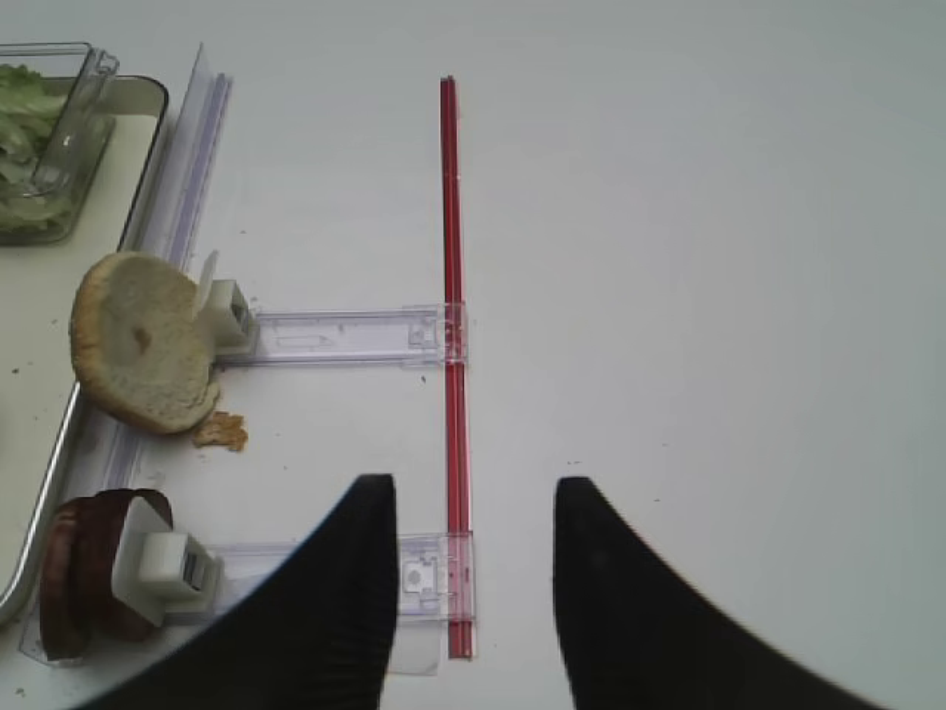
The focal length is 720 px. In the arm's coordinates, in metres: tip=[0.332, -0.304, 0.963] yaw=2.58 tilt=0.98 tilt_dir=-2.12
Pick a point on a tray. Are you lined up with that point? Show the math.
Tray: at (40, 410)
Going straight down, the gripper lands: below the image
Error right in the image: about -0.225 m
Error up in the image: about 0.138 m
Image right, in the arm's axes = (cos(yaw), sin(yaw)) = (cos(2.58), sin(2.58)) = (-0.846, 0.533)
Image up, in the arm's axes = (-sin(yaw), cos(yaw)) = (-0.533, -0.846)
Move = error right * image right + error up * image up = -0.225 * (-0.846, 0.533) + 0.138 * (-0.533, -0.846) = (0.117, -0.237) m
New position = tip + move = (0.332, -0.304) + (0.117, -0.237) = (0.449, -0.541) m
Length of the move = sqrt(0.117^2 + (-0.237)^2) = 0.264 m
Lined up (within 0.02 m)? 0.264 >= 0.02, so no
